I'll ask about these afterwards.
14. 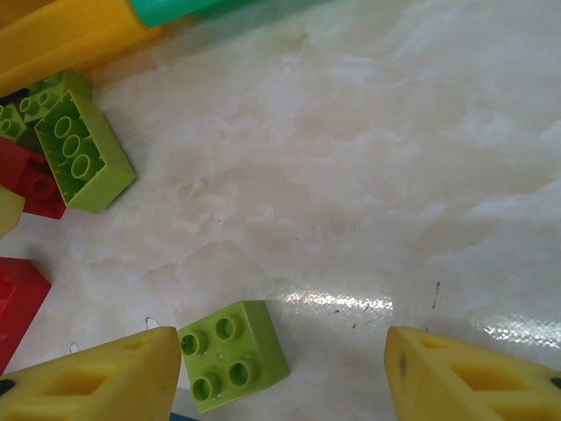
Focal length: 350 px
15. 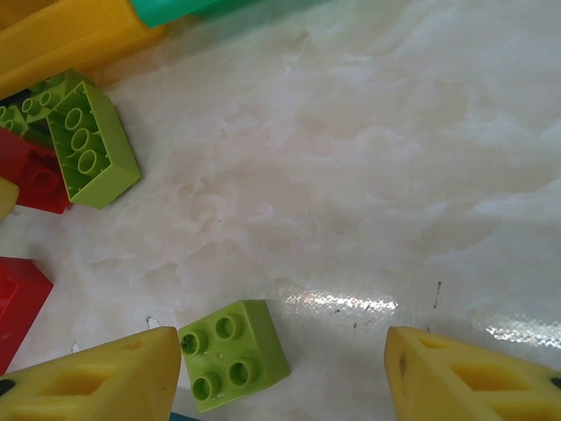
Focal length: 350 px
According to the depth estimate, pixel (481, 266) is 12 cm from the camera.
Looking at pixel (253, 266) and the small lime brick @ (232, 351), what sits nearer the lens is the small lime brick @ (232, 351).
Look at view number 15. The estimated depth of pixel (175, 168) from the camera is 18 cm.
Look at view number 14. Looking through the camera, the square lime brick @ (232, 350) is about 12 cm away.
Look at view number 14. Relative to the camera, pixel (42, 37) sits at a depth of 18 cm.
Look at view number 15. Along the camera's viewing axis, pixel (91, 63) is 20 cm out.
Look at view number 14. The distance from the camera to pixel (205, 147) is 18 cm.
